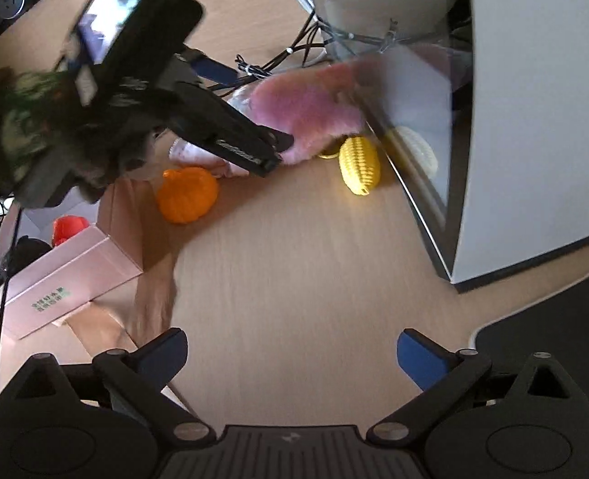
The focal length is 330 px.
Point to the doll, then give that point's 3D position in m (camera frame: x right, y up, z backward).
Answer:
(309,108), at (0.013, 0.109, -0.269)

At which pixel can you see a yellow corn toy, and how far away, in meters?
(358,163), 0.259 meters

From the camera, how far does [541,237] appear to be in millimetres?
159

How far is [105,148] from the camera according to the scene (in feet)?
0.641

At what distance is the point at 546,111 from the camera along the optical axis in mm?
98

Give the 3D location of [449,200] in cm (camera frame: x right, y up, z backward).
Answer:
(7.5, 1.9, -15.3)

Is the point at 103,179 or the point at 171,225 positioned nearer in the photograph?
the point at 103,179

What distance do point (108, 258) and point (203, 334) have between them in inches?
4.27

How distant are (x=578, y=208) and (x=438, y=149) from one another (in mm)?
95

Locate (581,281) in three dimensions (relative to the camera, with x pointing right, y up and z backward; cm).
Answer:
(18.4, -2.4, -16.0)

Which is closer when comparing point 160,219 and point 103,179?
point 103,179

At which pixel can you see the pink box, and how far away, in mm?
(60, 280), 248 mm

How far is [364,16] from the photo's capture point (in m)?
0.211

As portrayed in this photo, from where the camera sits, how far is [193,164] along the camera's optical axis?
307mm

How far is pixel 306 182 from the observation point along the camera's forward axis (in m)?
0.298

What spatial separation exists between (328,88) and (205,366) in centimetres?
24.0

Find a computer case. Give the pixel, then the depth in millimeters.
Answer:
(535,103), 96 millimeters

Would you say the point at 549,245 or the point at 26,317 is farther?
the point at 26,317

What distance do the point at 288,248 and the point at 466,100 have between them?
0.174 m

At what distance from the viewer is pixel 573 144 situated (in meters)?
0.110

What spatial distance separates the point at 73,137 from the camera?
17.4cm

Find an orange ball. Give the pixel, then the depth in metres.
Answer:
(186, 193), 0.288 metres
